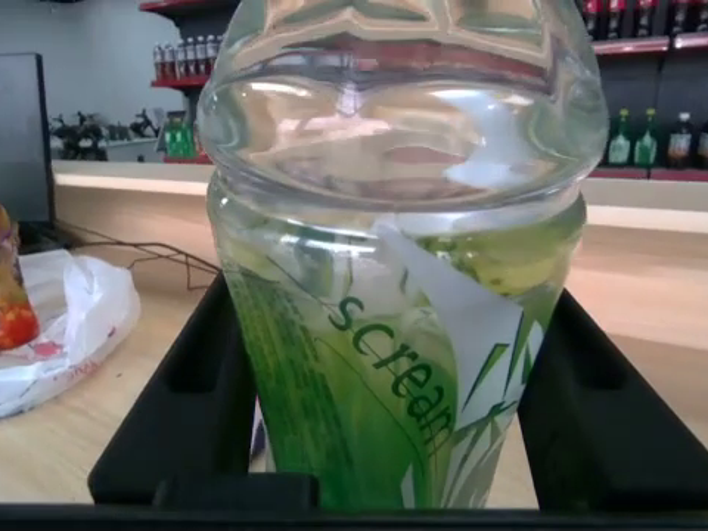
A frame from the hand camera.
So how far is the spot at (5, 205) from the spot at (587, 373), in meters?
1.044 meters

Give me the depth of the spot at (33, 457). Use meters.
0.430 meters

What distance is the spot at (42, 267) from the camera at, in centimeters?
66.4 centimeters

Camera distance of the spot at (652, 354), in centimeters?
51.9 centimeters

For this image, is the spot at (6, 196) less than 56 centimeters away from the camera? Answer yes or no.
no

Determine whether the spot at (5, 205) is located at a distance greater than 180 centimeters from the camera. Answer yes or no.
no

